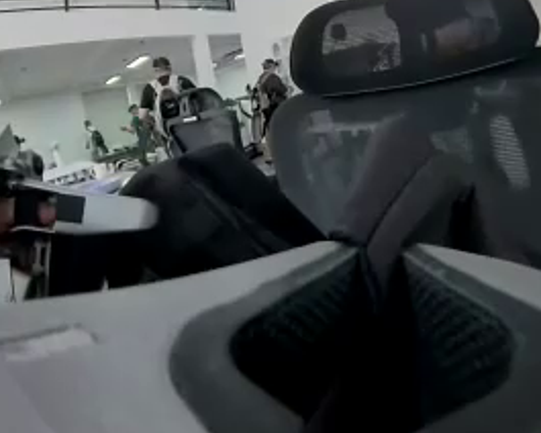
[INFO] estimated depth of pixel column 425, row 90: 0.36 metres
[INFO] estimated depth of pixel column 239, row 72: 5.90 metres
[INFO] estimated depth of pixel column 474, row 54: 0.29 metres
